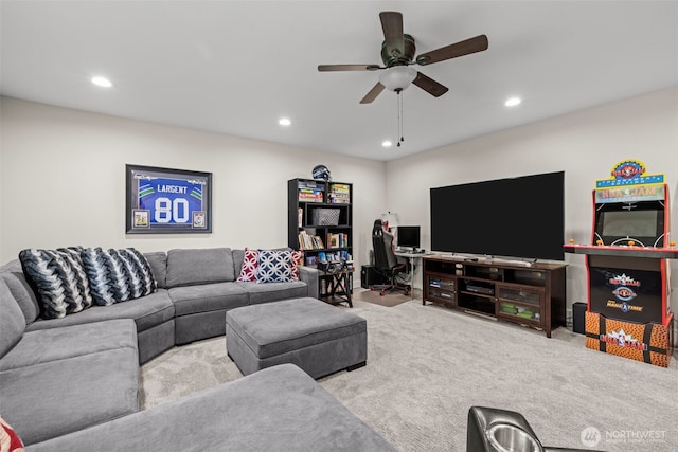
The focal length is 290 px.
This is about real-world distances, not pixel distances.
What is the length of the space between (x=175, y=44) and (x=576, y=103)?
382 cm

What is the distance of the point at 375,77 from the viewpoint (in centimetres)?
250

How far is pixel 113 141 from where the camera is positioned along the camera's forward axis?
3264 mm

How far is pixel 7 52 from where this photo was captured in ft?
6.84

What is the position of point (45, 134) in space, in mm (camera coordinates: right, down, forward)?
(-2996, -929, 2926)

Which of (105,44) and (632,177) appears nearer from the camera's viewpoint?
(105,44)

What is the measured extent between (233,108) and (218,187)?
4.01 ft

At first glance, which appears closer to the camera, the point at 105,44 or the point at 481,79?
the point at 105,44

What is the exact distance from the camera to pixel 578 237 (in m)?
3.28

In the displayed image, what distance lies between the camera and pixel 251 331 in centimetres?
204

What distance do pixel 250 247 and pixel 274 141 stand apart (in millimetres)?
1633

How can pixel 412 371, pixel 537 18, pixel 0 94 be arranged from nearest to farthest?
pixel 537 18 < pixel 412 371 < pixel 0 94

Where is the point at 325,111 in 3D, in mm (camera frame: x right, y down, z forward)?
(-149, -1291, 3240)

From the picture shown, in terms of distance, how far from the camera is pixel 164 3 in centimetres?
167

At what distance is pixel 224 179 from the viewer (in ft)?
13.1

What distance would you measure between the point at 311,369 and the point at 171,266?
221 centimetres

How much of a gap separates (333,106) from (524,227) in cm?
261

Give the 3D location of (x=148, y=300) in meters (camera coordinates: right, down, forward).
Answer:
(-1.74, 0.68, 2.63)

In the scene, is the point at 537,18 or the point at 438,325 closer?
the point at 537,18

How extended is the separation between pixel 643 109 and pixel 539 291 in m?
2.07

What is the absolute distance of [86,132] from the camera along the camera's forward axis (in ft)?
10.2

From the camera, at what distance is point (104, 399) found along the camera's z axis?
3.82 ft

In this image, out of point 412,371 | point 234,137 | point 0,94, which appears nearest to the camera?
point 412,371
